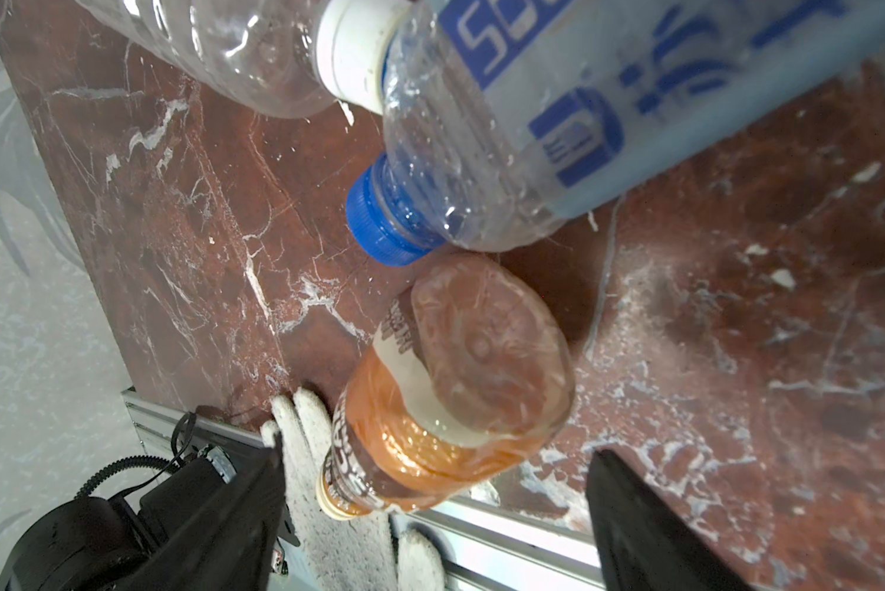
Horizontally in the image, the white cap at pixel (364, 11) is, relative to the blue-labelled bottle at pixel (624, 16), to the left.
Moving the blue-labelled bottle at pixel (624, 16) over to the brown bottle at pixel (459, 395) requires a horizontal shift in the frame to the left.
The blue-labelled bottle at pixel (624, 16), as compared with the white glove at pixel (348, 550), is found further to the right in the image.
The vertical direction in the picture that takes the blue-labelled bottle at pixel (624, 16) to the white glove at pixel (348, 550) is down.
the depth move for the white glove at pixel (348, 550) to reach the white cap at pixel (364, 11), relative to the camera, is closer
